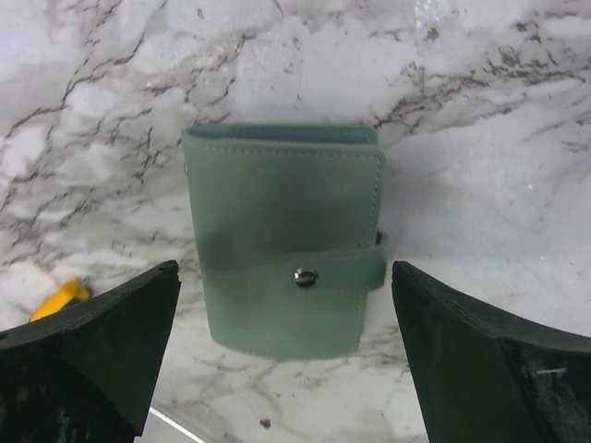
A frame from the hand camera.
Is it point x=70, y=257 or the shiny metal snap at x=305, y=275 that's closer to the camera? The shiny metal snap at x=305, y=275
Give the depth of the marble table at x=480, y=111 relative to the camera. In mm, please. About 129 millimetres
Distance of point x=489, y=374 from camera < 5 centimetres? No
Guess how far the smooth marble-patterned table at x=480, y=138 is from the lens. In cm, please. About 13.3 centimetres
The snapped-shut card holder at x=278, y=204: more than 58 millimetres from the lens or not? Yes
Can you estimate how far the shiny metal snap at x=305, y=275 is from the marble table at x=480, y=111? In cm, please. About 8.9 centimetres
